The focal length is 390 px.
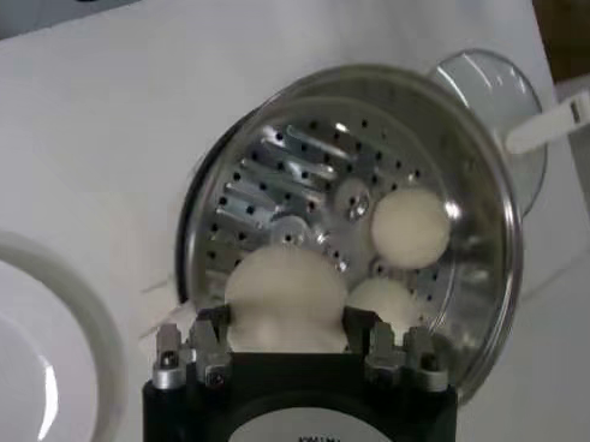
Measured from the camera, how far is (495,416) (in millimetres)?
506

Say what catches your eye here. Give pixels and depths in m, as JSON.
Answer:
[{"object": "tray", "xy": [299, 180], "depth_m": 0.353}]

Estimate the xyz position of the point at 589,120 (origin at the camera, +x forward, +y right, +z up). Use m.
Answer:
(0.593, 0.421, 0.144)

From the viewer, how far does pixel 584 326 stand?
0.592 meters

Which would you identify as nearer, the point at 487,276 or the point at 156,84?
the point at 487,276

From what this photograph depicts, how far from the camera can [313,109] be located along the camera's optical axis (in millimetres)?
356

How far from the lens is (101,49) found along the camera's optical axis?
41.4 centimetres

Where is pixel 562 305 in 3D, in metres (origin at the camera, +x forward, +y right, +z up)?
(0.651, 0.424, -0.135)

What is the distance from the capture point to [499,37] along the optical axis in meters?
0.652

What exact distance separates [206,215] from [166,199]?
0.156m

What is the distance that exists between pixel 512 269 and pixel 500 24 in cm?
48.0

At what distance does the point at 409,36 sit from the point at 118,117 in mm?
422

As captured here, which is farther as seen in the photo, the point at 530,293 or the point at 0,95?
the point at 530,293

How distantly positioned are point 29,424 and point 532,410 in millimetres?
578

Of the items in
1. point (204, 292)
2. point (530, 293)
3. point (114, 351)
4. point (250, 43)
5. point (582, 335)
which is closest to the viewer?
point (204, 292)

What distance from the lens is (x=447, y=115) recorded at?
1.144ft

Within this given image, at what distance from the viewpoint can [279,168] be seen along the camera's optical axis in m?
0.345

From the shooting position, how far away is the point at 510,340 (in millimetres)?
623
